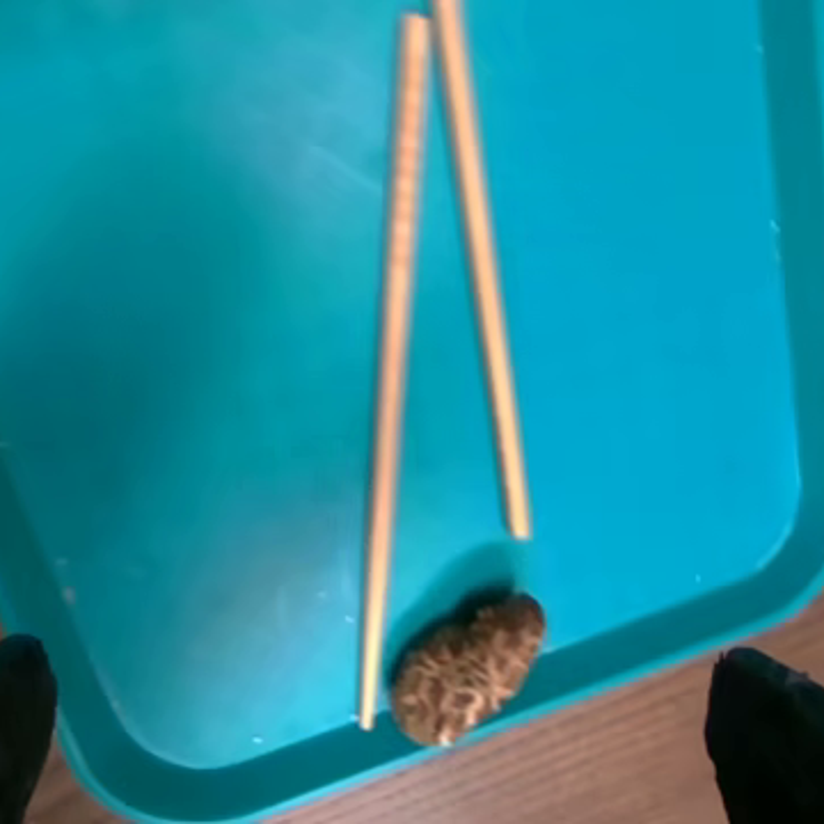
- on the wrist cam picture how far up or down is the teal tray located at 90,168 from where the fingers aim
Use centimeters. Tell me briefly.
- The teal tray is 4 centimeters up.
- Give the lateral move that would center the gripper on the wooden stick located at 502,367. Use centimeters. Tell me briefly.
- That's 4 centimeters to the right.
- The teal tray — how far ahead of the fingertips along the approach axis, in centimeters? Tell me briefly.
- Roughly 15 centimeters.
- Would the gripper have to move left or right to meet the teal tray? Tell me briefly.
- Going by the photo, left.
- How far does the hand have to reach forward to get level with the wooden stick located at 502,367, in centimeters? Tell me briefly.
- Around 16 centimeters to go.
